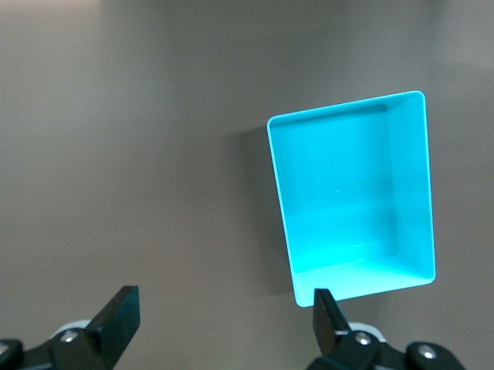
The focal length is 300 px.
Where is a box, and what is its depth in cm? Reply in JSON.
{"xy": [352, 205], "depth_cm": 55.2}
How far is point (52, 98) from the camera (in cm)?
48.7
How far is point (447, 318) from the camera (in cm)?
58.2
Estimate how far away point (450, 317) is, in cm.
58.1
